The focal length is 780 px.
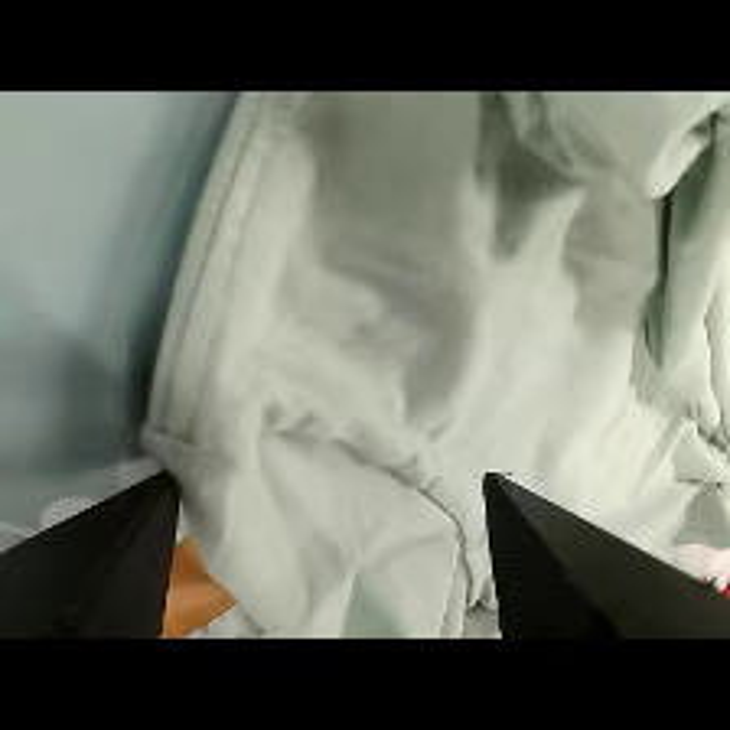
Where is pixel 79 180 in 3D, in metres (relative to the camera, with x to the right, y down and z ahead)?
(-0.042, -0.032, 0.128)

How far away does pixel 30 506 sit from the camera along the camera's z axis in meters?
0.151

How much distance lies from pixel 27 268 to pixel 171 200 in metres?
0.028

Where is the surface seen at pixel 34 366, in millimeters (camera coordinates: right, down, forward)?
(-54, -2, 137)

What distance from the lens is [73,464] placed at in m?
0.153

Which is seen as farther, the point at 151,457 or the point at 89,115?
the point at 151,457

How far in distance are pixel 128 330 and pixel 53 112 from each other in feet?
0.140

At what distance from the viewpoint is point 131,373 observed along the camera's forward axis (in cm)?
15.3

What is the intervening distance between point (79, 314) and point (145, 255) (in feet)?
0.052

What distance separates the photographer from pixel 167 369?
157 mm

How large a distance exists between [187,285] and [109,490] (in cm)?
4.7

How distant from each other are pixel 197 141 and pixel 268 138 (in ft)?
0.055

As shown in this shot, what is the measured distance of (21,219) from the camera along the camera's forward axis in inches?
4.88

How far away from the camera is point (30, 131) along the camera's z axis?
119 millimetres

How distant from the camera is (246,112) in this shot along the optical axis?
0.144 meters

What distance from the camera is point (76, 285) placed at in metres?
0.136

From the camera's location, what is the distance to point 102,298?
14.1 centimetres

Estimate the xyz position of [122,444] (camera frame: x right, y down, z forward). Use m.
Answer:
(-0.044, 0.014, 0.159)
